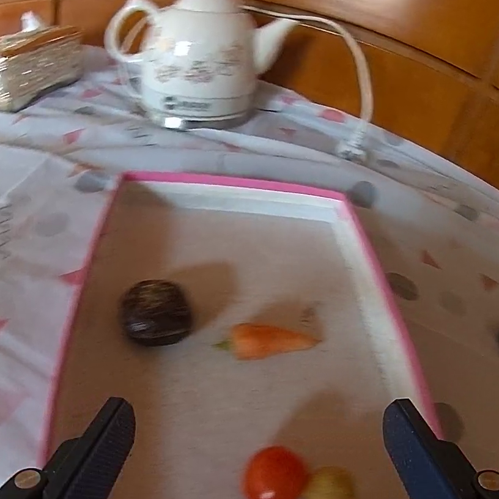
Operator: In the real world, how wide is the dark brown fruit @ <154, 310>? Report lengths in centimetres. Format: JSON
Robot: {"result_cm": 3.9}
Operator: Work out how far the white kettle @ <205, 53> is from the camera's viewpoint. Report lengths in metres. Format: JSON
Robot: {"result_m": 0.345}
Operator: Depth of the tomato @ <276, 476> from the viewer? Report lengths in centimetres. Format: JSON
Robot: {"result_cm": 14.8}
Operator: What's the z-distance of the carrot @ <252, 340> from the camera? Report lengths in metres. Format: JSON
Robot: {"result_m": 0.200}
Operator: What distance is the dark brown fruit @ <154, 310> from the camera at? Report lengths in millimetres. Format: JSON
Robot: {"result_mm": 195}
